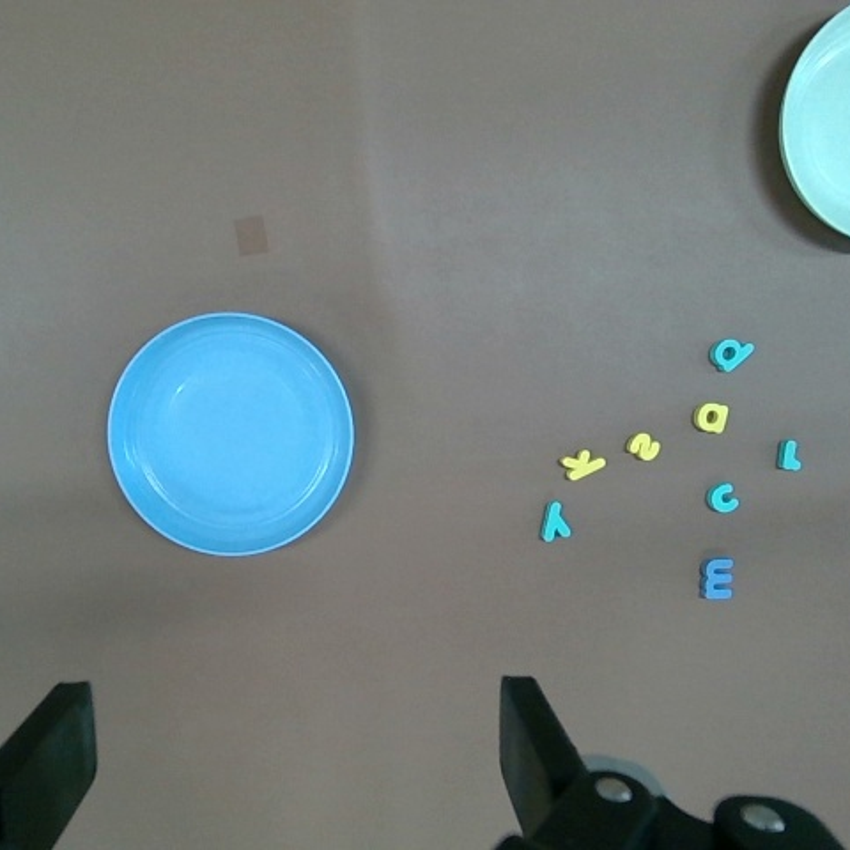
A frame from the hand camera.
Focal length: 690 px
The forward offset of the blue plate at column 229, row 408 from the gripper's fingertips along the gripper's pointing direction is 410 mm.
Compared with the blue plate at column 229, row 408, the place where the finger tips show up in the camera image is lower.
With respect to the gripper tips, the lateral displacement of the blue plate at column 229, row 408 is 85 mm to the left.
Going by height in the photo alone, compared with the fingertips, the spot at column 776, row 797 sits lower.
